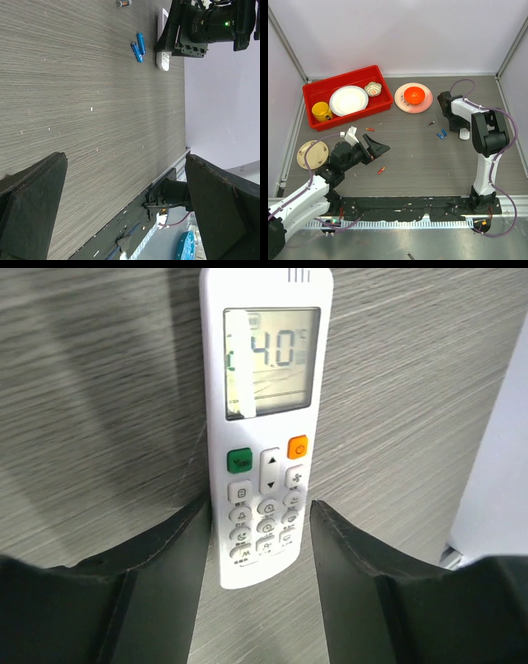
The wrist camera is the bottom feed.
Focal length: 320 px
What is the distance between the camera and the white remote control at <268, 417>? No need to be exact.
12 cm

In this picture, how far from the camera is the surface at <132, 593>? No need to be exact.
6 cm

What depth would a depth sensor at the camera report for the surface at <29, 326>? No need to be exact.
9 cm

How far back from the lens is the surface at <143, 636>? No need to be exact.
7 cm

